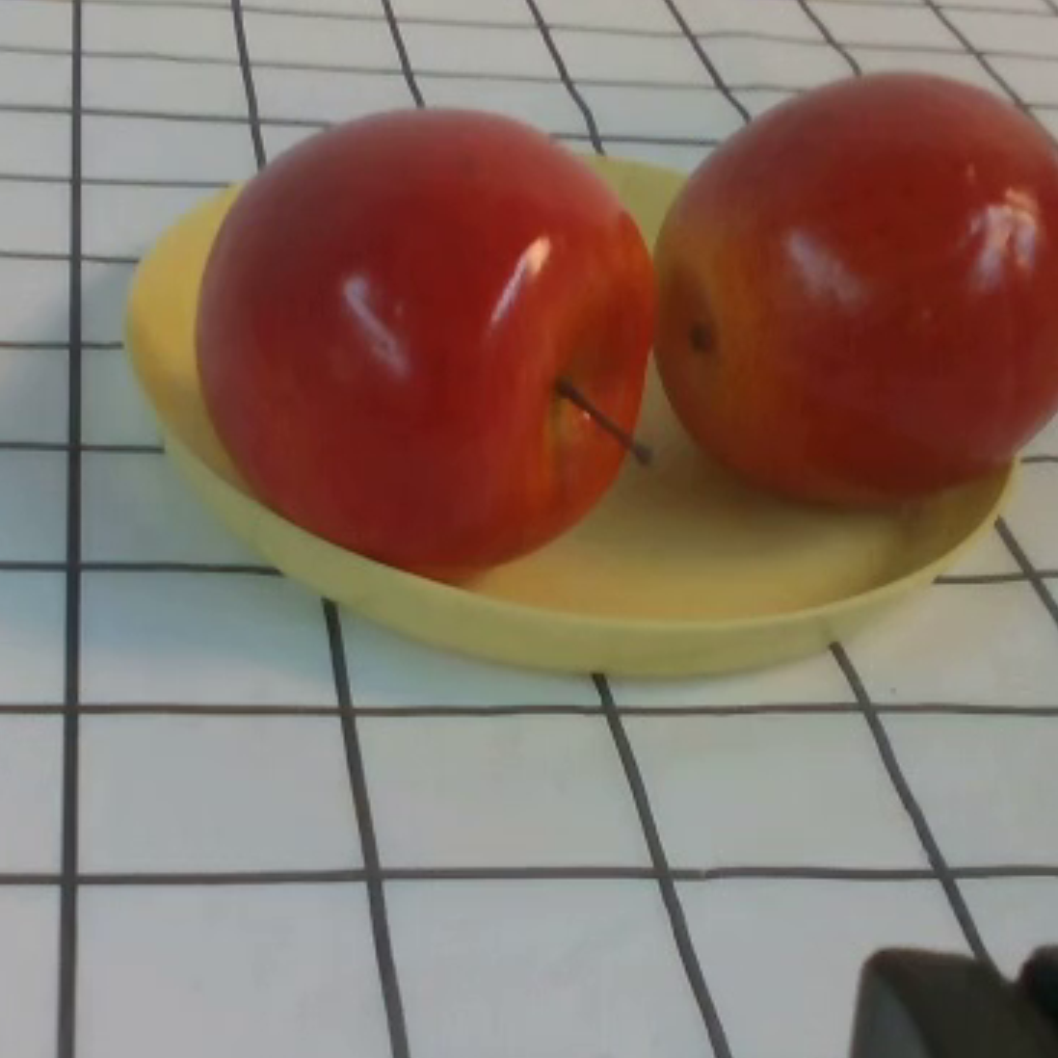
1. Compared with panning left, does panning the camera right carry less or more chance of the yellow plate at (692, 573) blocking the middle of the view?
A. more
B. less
A.
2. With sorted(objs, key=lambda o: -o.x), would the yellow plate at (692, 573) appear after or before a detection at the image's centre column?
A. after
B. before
B.
